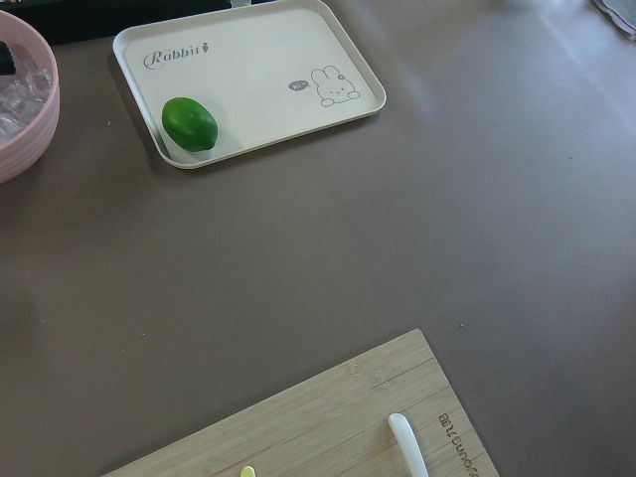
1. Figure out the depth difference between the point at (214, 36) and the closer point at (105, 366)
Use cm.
Approx. 19.9 centimetres
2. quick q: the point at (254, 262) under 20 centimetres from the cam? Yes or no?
No
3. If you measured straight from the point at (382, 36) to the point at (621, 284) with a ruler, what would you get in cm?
Approx. 47.1 centimetres
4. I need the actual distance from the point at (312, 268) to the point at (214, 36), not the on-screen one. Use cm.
Approx. 35.4 centimetres
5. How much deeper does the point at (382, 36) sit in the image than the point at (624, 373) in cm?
Approx. 16.8 centimetres
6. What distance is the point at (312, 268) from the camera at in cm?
Approx. 50.4 centimetres
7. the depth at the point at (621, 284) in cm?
Approx. 57.3 centimetres
